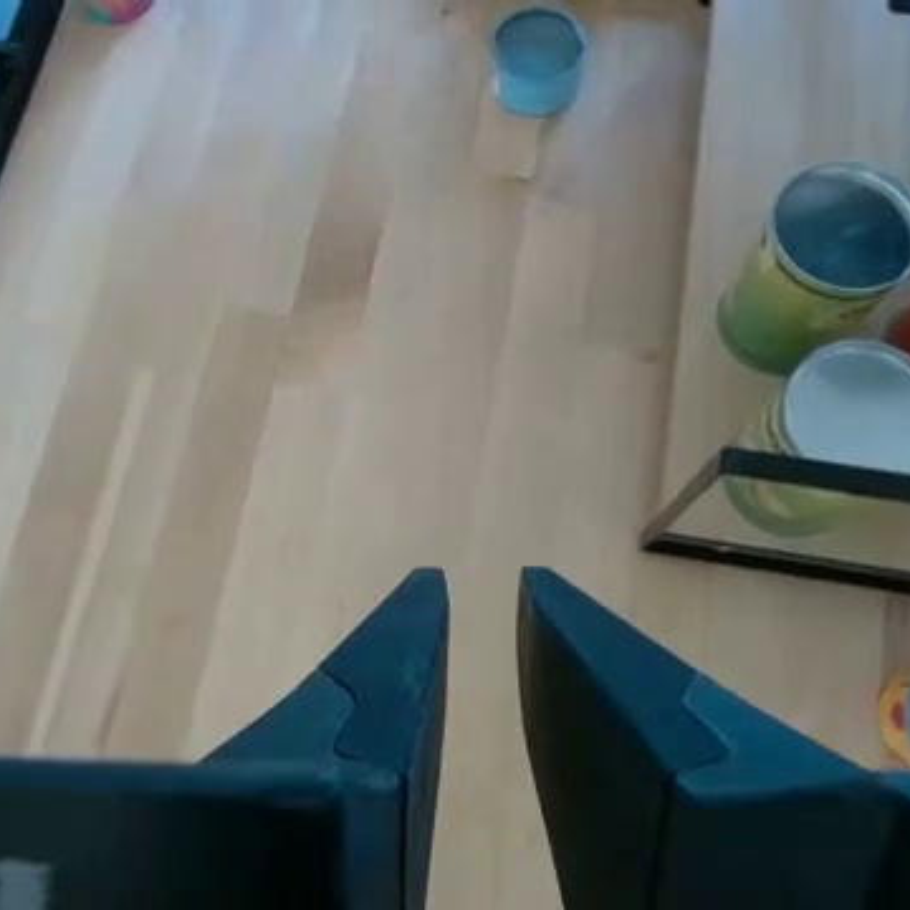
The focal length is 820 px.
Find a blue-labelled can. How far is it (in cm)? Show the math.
Pixel: (537, 46)
Opposite edges: (494, 61), (582, 61)
Size in pixels = 582 − 494 = 88 px
Actual size ≈ 5.8 cm
Distance from the camera = focal length × actual size ÷ size in pixels = 820 × 5.8 ÷ 88 = 54.0 cm
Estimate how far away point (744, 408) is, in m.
0.45
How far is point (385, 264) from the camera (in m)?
0.54
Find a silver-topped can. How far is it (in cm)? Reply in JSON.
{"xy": [858, 413], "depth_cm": 34.9}
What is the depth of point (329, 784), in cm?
3.5
